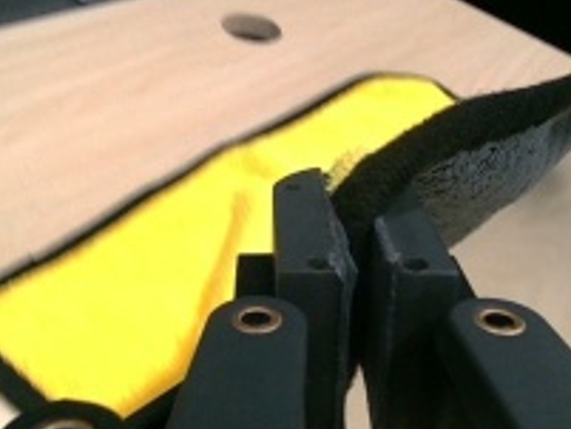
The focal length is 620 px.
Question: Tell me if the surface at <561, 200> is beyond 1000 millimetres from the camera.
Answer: no

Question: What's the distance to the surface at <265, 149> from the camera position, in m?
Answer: approximately 0.38 metres

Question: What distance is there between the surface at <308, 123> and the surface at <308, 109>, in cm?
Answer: approximately 2 centimetres

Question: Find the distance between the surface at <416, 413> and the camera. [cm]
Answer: approximately 8 centimetres

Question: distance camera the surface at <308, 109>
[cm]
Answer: approximately 43 centimetres

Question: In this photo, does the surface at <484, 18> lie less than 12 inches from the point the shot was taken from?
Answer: no

